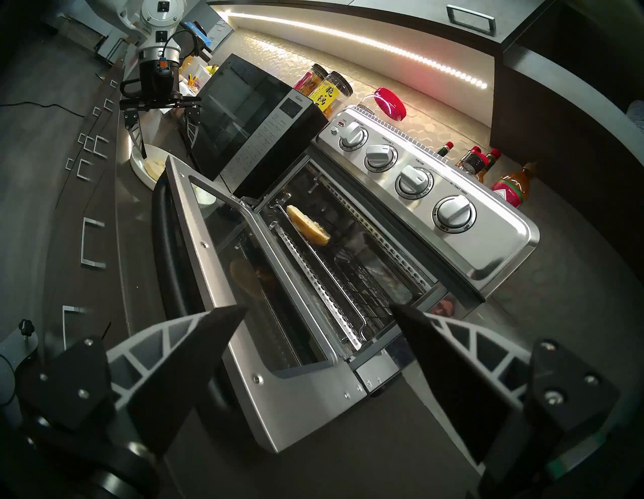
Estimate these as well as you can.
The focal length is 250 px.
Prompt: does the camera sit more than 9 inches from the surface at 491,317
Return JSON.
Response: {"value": true}

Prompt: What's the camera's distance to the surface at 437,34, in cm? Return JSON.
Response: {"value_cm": 44.0}

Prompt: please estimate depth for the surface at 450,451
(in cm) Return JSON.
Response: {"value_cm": 43.4}

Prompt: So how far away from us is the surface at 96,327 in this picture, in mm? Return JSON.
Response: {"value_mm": 255}

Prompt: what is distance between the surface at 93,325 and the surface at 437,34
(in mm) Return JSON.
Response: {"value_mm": 789}

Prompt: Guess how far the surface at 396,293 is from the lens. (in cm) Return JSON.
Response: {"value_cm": 32.5}

